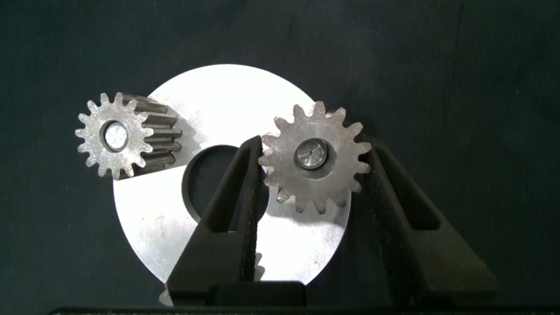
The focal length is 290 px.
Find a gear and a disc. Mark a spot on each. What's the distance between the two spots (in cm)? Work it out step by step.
Gear: at (311, 154), depth: about 10.9 cm
Disc: at (228, 99), depth: about 15.0 cm
Offset across the image: about 5.0 cm
Depth offset = 15.0 - 10.9 = 4.1 cm
Straight-line distance = sqrt(offset across the image^2 + depth offset^2) = sqrt(5.0^2 + 4.1^2) = 6.5 cm
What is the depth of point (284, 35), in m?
0.15
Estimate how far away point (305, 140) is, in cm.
10.1
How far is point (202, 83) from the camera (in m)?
0.15
